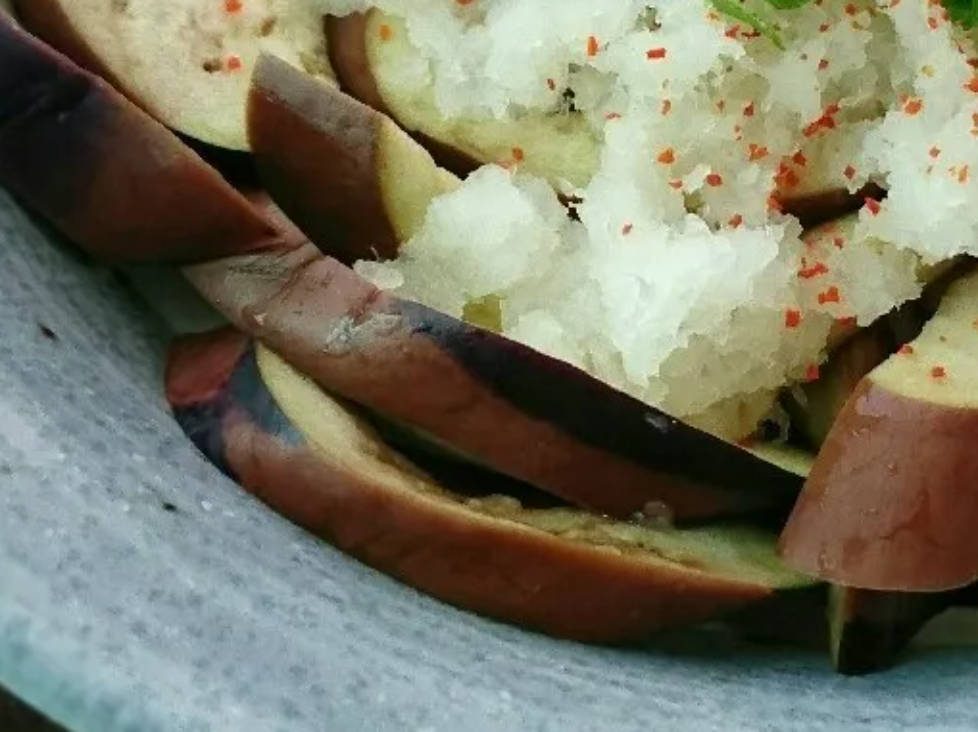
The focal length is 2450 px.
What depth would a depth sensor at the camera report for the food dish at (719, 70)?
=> Around 24.2 cm.
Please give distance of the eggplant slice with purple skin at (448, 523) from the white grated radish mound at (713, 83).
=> Around 5.3 cm.
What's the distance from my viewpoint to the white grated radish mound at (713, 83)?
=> Around 24.4 cm.
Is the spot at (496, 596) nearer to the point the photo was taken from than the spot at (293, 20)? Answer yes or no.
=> Yes.
